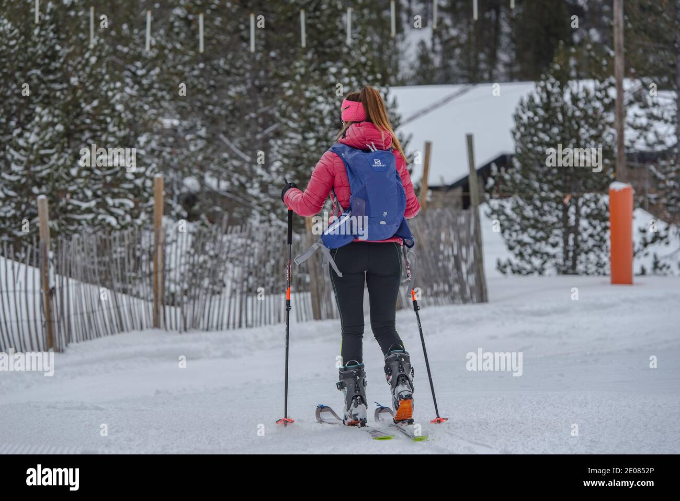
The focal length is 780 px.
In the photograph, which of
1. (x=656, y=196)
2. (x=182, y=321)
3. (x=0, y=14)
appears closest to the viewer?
(x=182, y=321)

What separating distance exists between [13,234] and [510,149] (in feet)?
64.9

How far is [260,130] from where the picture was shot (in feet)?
62.7

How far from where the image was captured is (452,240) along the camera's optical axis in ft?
30.2

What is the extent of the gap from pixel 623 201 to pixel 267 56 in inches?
398

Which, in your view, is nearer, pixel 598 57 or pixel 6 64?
pixel 6 64

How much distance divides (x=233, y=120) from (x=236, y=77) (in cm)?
101

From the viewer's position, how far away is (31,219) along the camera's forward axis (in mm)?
11320

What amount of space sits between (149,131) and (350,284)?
1390 cm

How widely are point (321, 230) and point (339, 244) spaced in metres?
4.40

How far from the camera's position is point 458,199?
2469 centimetres

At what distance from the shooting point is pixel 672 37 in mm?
13078

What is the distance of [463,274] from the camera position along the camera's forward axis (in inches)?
367

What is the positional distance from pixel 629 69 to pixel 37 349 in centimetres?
1158

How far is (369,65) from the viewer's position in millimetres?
13688

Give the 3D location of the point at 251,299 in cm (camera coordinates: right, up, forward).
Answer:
(-90, -50, 802)

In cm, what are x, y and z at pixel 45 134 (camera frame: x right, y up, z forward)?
(-414, 163, 1101)

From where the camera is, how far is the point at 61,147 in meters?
11.6

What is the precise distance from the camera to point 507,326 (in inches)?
290

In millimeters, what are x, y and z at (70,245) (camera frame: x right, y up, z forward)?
(-2364, 46, 6871)
